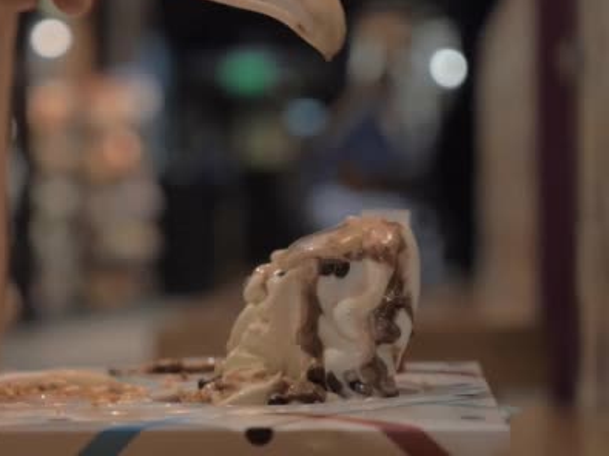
[INFO] width (the ice cream dessert): 86 mm
